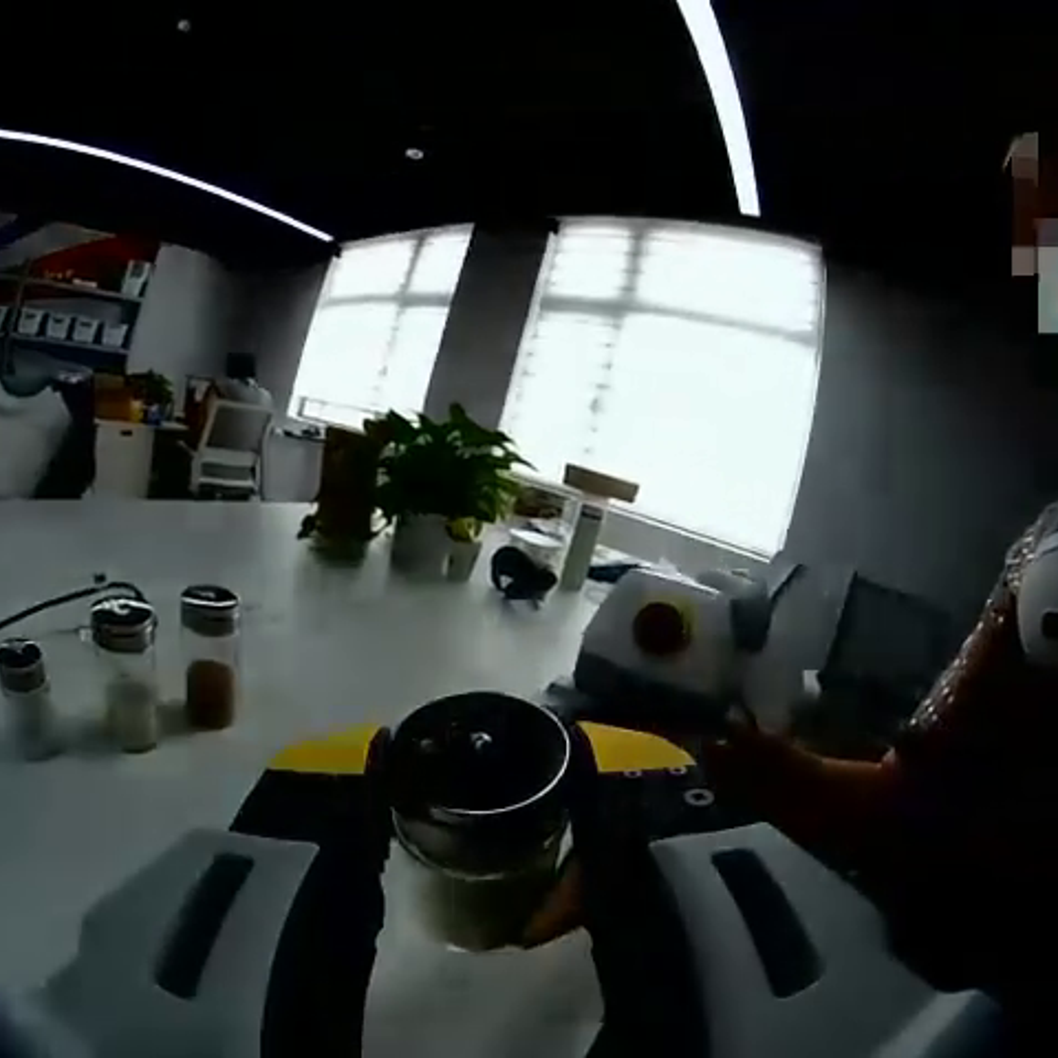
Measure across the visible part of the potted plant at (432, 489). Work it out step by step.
True size: about 29.3 cm
Opposite edges: (379, 498), (509, 478)
Apparent size = sqrt((509 - 379)^2 + (498 - 478)^2) = 132 px
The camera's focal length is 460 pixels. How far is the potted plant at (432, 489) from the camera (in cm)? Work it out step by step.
Depth = focal length * true size / apparent size = 460 * 29.3 / 132 = 102.1 cm
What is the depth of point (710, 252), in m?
2.128
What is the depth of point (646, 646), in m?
0.193
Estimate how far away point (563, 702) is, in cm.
20.4
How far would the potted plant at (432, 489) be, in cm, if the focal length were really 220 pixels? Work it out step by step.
Depth = focal length * true size / apparent size = 220 * 29.3 / 132 = 48.8 cm
